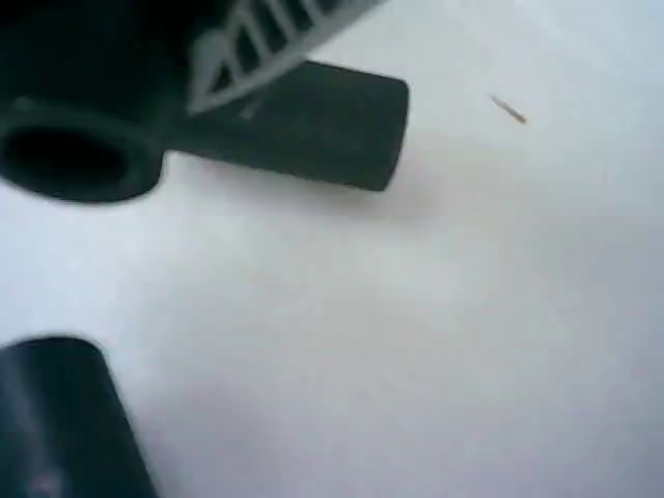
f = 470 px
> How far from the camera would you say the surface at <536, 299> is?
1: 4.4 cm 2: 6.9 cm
2
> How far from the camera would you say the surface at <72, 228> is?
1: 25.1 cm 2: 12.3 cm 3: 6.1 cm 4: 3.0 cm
3
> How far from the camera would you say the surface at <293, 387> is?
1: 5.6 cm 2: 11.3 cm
1
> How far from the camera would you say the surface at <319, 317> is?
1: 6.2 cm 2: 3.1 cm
1
